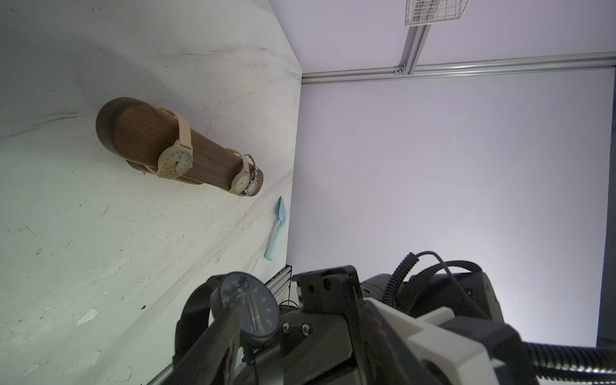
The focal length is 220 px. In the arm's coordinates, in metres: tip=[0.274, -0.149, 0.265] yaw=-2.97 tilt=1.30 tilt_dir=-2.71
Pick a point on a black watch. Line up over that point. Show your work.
Black watch: at (250, 306)
Going straight down, the gripper lands: left of the picture
Offset right in the picture: about 0.010 m
Offset up in the picture: about -0.013 m
Picture right, in the arm's axes = (cos(yaw), sin(yaw)) = (cos(-2.97), sin(-2.97)) = (-0.985, -0.171)
Picture up, in the arm's axes = (-sin(yaw), cos(yaw)) = (0.171, -0.985)
Move = offset right * picture right + offset up * picture up = 0.010 * (-0.985, -0.171) + (-0.013) * (0.171, -0.985) = (-0.012, 0.011) m
Goal = tip + move = (0.274, -0.149) + (-0.012, 0.011) = (0.262, -0.138) m
Distance to move = sqrt((-0.012)^2 + 0.011^2) = 0.016 m
Lined up to begin with (within 0.02 m)? 0.016 < 0.02, so yes
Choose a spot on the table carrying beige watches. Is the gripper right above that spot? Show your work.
Table carrying beige watches: at (154, 221)
Going straight down, the gripper lands: left of the picture
Offset right in the picture: about 0.131 m
Offset up in the picture: about -0.032 m
Picture right, in the arm's axes = (cos(yaw), sin(yaw)) = (cos(-2.97), sin(-2.97)) = (-0.985, -0.171)
Picture up, in the arm's axes = (-sin(yaw), cos(yaw)) = (0.171, -0.985)
Move = offset right * picture right + offset up * picture up = 0.131 * (-0.985, -0.171) + (-0.032) * (0.171, -0.985) = (-0.135, 0.009) m
Goal = tip + move = (0.274, -0.149) + (-0.135, 0.009) = (0.139, -0.140) m
Distance to move = sqrt((-0.135)^2 + 0.009^2) = 0.135 m
Lined up (within 0.02 m)? 0.135 >= 0.02, so no
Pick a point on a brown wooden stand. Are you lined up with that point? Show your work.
Brown wooden stand: at (149, 139)
Going straight down, the gripper lands: left of the picture
Offset right in the picture: about 0.073 m
Offset up in the picture: about 0.070 m
Picture right, in the arm's axes = (cos(yaw), sin(yaw)) = (cos(-2.97), sin(-2.97)) = (-0.985, -0.171)
Picture up, in the arm's axes = (-sin(yaw), cos(yaw)) = (0.171, -0.985)
Move = offset right * picture right + offset up * picture up = 0.073 * (-0.985, -0.171) + 0.070 * (0.171, -0.985) = (-0.060, -0.081) m
Goal = tip + move = (0.274, -0.149) + (-0.060, -0.081) = (0.214, -0.230) m
Distance to move = sqrt((-0.060)^2 + (-0.081)^2) = 0.101 m
Lined up (within 0.02 m)? 0.101 >= 0.02, so no
